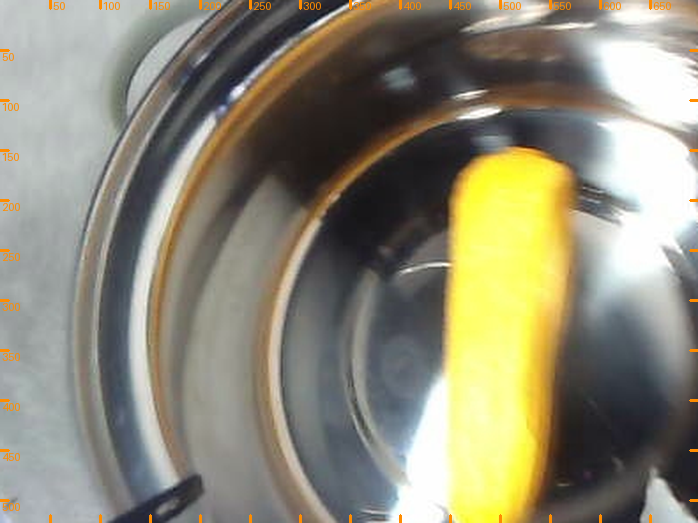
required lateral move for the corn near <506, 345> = Right.
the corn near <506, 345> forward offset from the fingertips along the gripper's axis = 11.1 centimeters.
